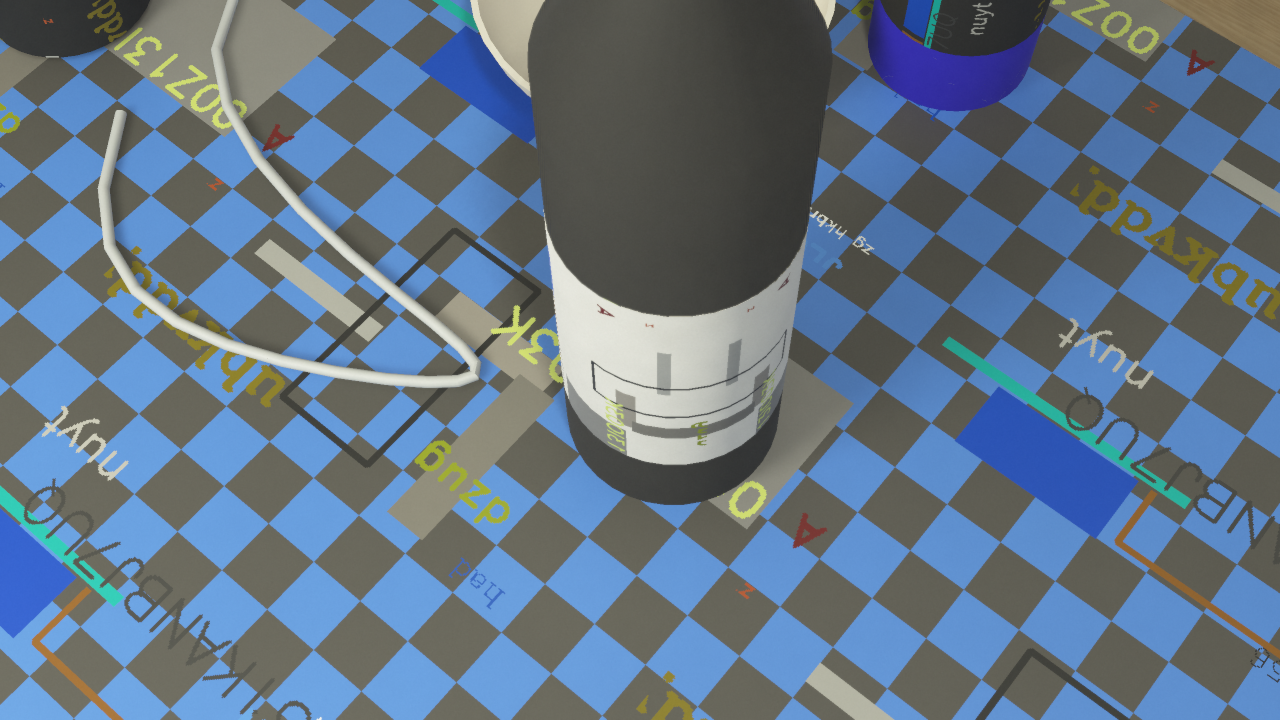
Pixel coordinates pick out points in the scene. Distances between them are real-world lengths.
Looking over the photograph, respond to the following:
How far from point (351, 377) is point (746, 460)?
0.17 meters

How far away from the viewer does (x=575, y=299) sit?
21.17 inches

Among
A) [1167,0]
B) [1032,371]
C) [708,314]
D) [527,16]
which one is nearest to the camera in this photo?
[708,314]

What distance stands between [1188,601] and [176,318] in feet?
1.41

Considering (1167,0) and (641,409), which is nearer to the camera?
(641,409)

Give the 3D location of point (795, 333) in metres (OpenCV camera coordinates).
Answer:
(0.066, -0.011, 0.689)

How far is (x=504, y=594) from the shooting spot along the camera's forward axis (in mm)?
636

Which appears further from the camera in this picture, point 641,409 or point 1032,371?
point 1032,371

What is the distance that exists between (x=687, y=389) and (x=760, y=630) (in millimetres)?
120

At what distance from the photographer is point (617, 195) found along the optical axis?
0.46 metres

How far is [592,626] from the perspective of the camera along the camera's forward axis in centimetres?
63.0

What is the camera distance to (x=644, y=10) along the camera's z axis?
0.42 m

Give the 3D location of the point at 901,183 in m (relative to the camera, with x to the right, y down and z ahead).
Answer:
(0.117, -0.079, 0.724)

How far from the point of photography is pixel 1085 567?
0.64 meters

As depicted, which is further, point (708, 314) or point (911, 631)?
point (911, 631)

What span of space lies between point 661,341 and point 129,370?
0.886ft

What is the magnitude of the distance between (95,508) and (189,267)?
11.5cm

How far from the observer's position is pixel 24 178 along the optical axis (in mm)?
730

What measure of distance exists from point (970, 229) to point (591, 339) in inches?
9.18

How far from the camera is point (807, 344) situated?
27.04 inches

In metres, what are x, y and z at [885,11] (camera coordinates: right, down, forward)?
(0.109, -0.154, 0.718)

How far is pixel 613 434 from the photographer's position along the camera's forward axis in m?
0.61

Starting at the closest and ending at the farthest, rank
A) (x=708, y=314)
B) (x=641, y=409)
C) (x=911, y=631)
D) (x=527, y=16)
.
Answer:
(x=708, y=314) < (x=641, y=409) < (x=911, y=631) < (x=527, y=16)
